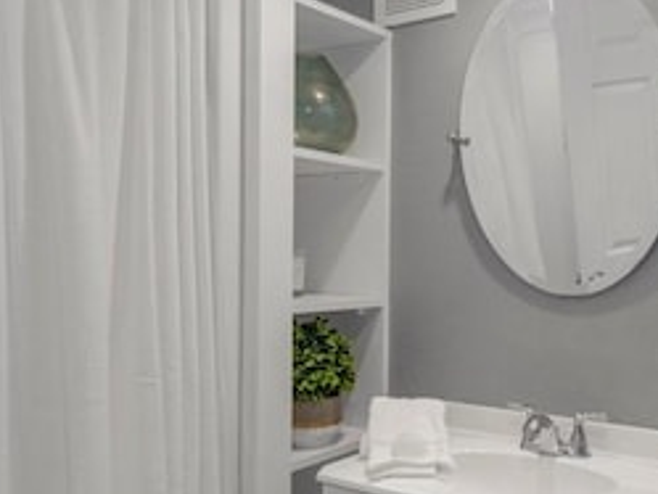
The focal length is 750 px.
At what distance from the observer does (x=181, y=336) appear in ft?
4.74

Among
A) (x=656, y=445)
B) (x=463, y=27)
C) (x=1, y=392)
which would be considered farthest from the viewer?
(x=463, y=27)

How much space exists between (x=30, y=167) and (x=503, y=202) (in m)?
1.00

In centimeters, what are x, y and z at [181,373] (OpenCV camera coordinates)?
(-26, 23, 143)

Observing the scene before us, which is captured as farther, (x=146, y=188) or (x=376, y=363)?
(x=376, y=363)

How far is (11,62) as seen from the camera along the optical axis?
4.07 feet

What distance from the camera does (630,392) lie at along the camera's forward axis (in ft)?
5.10

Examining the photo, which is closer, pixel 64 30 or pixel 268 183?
pixel 64 30

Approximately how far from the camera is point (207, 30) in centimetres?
159

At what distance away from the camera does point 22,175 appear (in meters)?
1.25

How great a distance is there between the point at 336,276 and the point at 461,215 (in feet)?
1.33

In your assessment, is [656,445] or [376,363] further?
[376,363]

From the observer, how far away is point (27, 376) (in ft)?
4.28

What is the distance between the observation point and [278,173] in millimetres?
1670

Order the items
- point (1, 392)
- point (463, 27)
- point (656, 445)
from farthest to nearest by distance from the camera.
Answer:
point (463, 27), point (656, 445), point (1, 392)

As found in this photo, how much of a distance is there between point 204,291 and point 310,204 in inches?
27.7

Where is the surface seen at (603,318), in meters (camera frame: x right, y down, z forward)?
(0.62, 0.16, 1.60)

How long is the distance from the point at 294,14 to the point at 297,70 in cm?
19

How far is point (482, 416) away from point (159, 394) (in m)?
0.78

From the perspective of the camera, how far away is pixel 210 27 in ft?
5.24

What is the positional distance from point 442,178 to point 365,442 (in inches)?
27.1

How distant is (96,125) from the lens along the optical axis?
1.36 meters

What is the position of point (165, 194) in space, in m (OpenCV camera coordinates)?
(-0.29, -0.10, 1.45)
